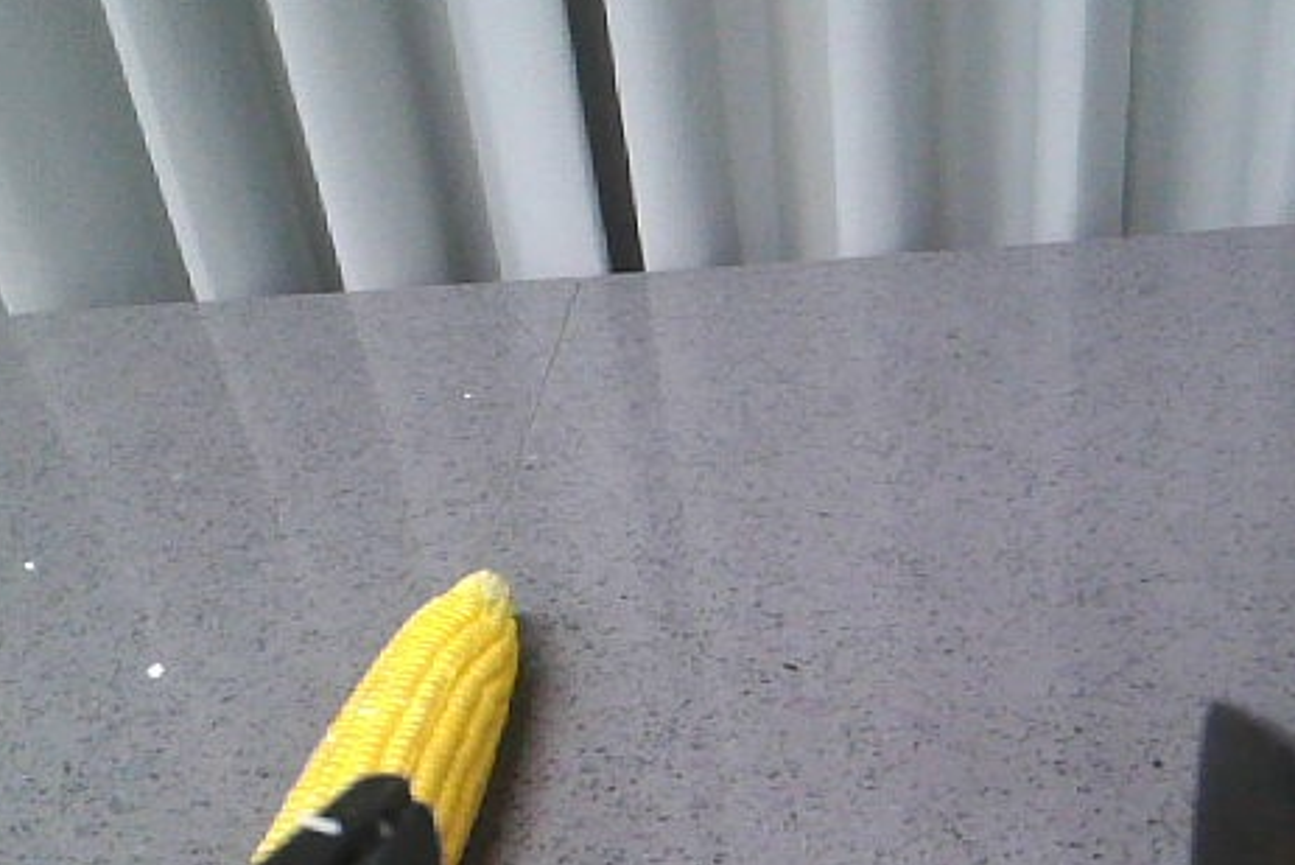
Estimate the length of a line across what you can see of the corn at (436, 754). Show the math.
Actual size ≈ 4.7 cm
Opposite edges: (348, 703), (485, 783)
Size in pixels = √((485 - 348)² + (783 - 703)²) = 159 px
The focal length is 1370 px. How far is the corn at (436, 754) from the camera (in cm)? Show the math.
Depth = focal length · actual size / size in pixels = 1370 · 4.7 / 159 = 40.5 cm
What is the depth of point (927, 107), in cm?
76.3
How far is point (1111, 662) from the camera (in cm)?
46.7
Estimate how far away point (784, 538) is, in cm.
54.7
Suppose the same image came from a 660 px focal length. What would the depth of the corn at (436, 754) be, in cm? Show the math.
Depth = focal length · actual size / size in pixels = 660 · 4.7 / 159 = 19.5 cm
